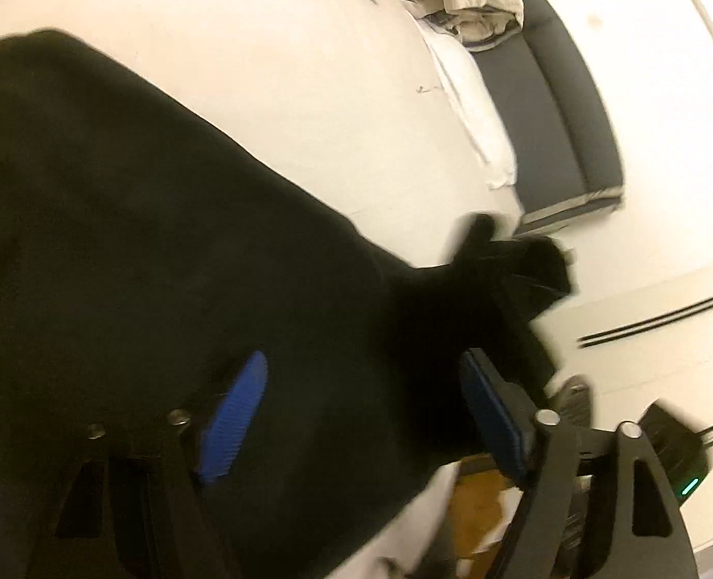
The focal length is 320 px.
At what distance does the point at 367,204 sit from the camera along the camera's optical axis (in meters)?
0.27

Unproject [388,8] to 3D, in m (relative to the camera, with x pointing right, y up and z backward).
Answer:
(0.083, 0.770, -0.605)

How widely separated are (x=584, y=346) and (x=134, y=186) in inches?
73.44

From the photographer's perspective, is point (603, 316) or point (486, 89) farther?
point (603, 316)

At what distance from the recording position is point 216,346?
0.12 m

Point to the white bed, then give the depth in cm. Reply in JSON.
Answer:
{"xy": [269, 68], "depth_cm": 19.5}

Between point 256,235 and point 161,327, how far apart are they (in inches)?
2.63

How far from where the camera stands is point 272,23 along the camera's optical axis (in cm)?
20.5

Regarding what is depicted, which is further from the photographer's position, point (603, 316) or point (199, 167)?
point (603, 316)

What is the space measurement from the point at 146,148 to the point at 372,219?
201mm

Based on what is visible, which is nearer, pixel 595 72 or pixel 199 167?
pixel 199 167

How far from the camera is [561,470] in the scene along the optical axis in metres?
0.05

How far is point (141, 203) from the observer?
103 millimetres

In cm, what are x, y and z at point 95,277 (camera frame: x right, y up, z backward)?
(-9.6, 0.3, -8.6)

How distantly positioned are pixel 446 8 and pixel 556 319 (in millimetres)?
1765

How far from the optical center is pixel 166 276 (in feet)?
0.37

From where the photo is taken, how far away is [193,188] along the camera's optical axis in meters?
0.12

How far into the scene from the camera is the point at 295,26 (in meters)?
0.23
